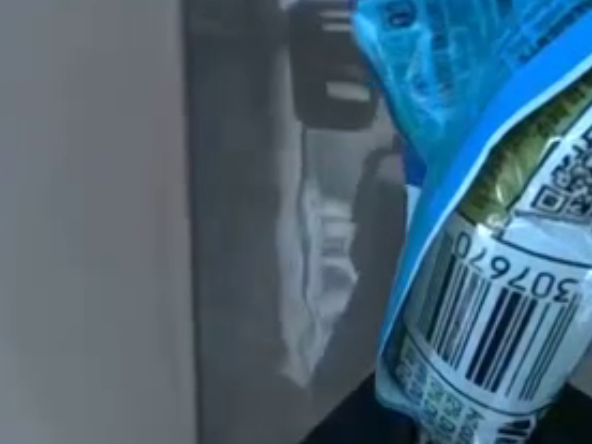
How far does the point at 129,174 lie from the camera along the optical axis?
0.155 meters

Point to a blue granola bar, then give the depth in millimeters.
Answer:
(541,198), 64 millimeters

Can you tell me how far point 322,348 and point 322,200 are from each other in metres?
0.037

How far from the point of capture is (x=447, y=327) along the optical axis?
7.2 cm

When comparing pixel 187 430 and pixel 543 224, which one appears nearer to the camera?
pixel 543 224

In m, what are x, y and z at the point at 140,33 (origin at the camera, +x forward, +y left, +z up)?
(0.142, 0.030, 0.037)

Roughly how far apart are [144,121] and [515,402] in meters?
0.103

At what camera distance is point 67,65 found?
0.149 m

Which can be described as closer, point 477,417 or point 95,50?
point 477,417

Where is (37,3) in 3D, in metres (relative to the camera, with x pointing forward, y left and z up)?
(0.145, 0.050, 0.043)

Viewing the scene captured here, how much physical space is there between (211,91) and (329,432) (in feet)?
0.281

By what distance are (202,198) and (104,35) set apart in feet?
0.123

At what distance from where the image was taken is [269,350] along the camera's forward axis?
0.164 metres

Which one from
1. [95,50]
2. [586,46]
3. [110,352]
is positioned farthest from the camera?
[110,352]

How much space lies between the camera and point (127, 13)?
14.1 centimetres

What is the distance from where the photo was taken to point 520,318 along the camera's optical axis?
6.8cm

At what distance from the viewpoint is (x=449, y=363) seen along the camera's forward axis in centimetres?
7.3

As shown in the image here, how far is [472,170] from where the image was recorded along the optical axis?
67 mm
